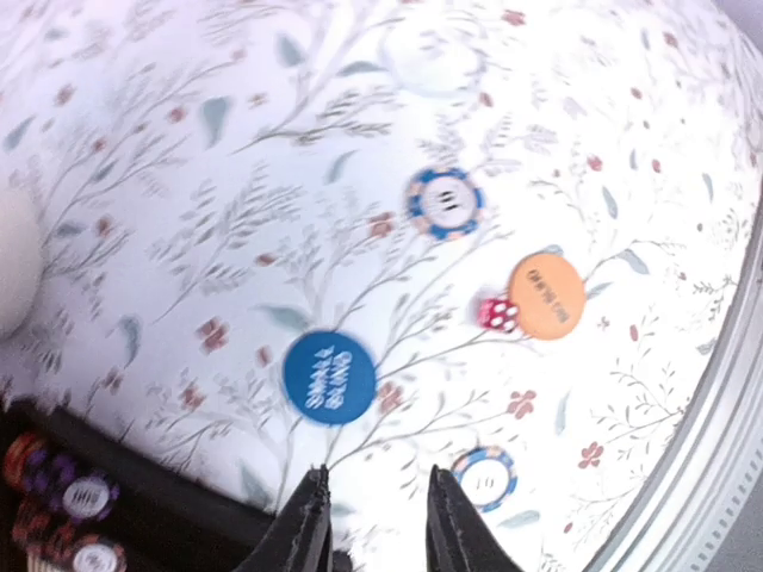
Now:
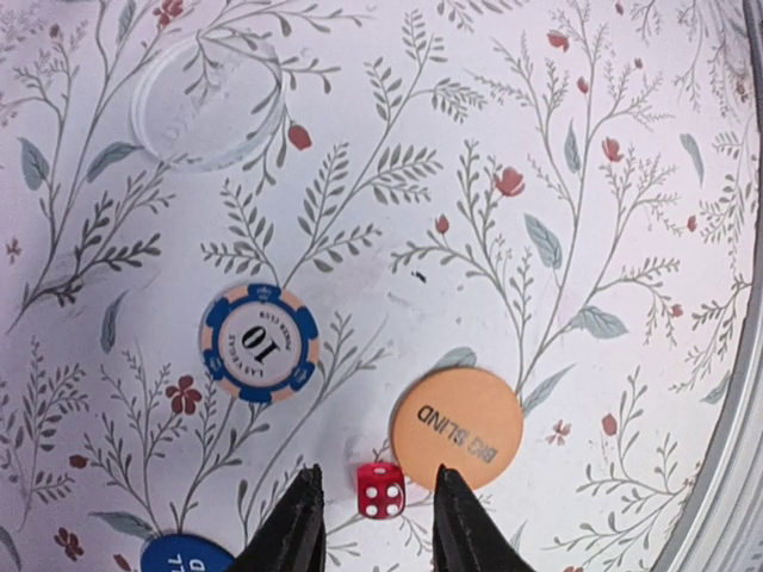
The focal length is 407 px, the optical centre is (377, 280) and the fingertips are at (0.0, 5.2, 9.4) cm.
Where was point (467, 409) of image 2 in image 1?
[556, 281]
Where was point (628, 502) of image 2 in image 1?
[640, 402]
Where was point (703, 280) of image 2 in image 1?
[703, 265]
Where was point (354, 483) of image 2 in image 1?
[480, 312]
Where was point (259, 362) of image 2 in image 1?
[445, 212]
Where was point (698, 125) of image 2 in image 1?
[715, 170]
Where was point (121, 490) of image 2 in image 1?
[294, 288]
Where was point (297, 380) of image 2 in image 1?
[465, 229]
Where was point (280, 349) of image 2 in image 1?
[460, 208]
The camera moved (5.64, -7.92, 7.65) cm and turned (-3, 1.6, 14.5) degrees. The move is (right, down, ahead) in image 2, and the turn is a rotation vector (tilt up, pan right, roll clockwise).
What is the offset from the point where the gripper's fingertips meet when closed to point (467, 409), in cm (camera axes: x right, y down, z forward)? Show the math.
In image 1: (556, 281)
Lens distortion: small
With the camera's turn undone = (556, 281) rotated by (3, -1.6, -14.5) degrees = (535, 217)
Disparity in y = 217 − 409 = -192 px
Pixels from centre = 217 − 280 = -63 px
Depth = (focal length × move down − pixels from centre × move ahead) ÷ disparity = (407 × (-7.92) − (-63) × 7.65) ÷ (-192) = (-3223.44 − (-481.95)) ÷ (-192) = -2741.49 ÷ (-192) = 14.3 cm
Right of the camera ≈ 3.3 cm
Down from the camera ≈ 4.8 cm
Offset = (right, down, depth) − fingertips = (3.3, 4.8, 14.3) − (0.0, 5.2, 9.4) = (3.3, -0.4, 4.9) cm
Is that point where the fingertips would close? no
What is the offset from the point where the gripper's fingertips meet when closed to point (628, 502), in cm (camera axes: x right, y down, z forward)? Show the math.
In image 1: (640, 402)
Lens distortion: too large to triangulate
Depth ≈ 14.3 cm
Right of the camera ≈ 11.5 cm
Down from the camera ≈ 10.2 cm
Offset = (right, down, depth) − fingertips = (11.5, 10.2, 14.3) − (0.0, 5.2, 9.4) = (11.5, 5.0, 4.9) cm
Is that point where the fingertips would close? no
